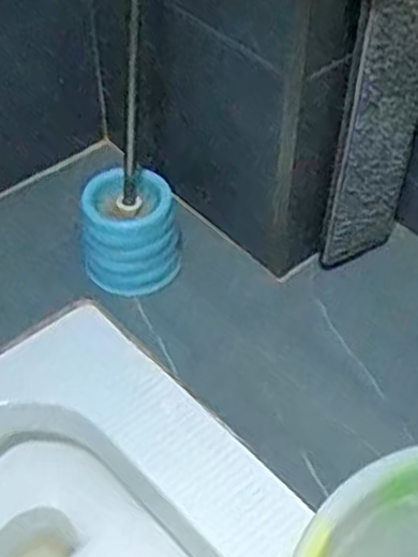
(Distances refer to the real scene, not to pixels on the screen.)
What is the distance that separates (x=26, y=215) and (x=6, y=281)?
103 mm

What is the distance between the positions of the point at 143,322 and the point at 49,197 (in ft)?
0.97

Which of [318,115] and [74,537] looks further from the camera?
[74,537]

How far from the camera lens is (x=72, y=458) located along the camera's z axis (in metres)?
0.98

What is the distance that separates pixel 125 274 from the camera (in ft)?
3.31

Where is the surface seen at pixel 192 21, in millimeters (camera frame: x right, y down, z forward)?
(-18, -276, 867)

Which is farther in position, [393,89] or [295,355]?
[295,355]

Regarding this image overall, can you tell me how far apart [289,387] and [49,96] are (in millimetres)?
524

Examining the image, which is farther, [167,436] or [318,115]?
[167,436]

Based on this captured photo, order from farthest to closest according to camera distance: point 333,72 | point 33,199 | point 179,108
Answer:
point 33,199
point 179,108
point 333,72

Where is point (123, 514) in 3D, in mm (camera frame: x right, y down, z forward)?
(-109, 302, 989)

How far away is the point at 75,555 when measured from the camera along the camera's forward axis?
3.195 ft

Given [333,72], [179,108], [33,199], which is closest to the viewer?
[333,72]

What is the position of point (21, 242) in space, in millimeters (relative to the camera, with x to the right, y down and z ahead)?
(-277, -52, 1177)

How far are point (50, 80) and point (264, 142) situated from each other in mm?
331

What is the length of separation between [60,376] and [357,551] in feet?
1.43

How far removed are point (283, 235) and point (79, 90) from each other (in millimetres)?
374

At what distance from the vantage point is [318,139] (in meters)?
0.88

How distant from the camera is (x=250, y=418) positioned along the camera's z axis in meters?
0.93

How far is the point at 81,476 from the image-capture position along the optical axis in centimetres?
98.1

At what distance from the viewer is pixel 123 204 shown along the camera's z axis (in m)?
0.98

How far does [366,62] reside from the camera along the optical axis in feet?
2.62

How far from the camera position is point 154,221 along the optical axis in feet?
3.29
